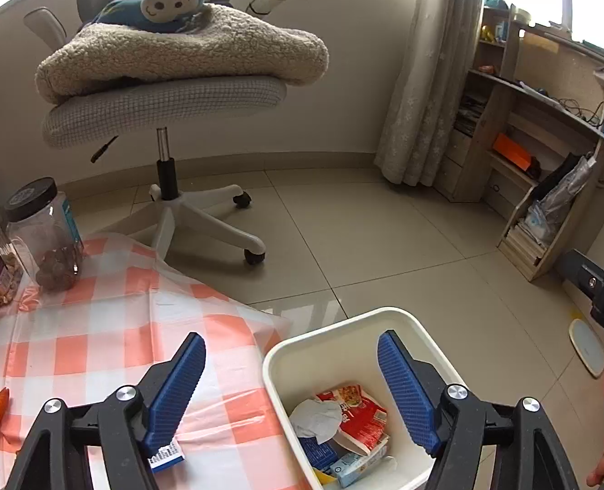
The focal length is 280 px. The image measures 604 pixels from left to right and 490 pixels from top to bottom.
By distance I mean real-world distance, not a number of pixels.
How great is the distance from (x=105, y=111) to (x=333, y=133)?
45.42 inches

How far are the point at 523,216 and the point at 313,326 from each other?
41.23 inches

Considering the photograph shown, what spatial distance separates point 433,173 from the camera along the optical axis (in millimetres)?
1278

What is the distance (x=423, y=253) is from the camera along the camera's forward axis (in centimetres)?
94.8

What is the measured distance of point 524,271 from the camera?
934 mm

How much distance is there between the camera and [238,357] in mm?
298

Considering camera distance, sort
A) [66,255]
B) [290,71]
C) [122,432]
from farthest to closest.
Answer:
[290,71]
[66,255]
[122,432]

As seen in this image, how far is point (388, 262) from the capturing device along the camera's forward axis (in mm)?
883

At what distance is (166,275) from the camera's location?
403 millimetres

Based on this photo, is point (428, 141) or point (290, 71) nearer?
point (290, 71)

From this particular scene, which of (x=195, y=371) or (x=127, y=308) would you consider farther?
(x=127, y=308)

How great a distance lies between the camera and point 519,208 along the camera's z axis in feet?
3.06

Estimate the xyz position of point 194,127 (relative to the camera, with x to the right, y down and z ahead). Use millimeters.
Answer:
(-452, -509, 1062)

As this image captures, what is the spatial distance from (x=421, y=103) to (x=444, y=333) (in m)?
0.93

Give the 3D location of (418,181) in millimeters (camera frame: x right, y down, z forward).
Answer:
(591, -328, 1314)

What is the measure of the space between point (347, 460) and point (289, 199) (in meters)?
0.93

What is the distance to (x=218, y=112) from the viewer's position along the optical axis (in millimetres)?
423
